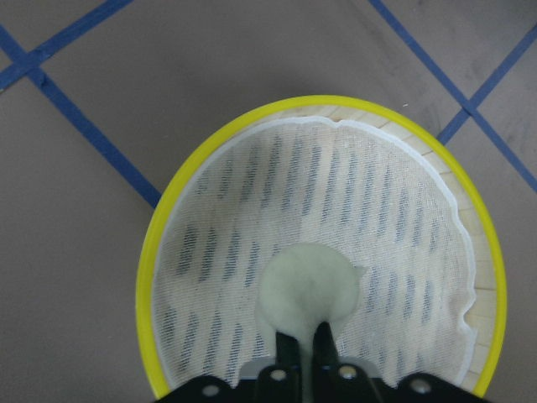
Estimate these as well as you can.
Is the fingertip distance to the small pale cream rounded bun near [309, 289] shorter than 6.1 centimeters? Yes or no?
Yes
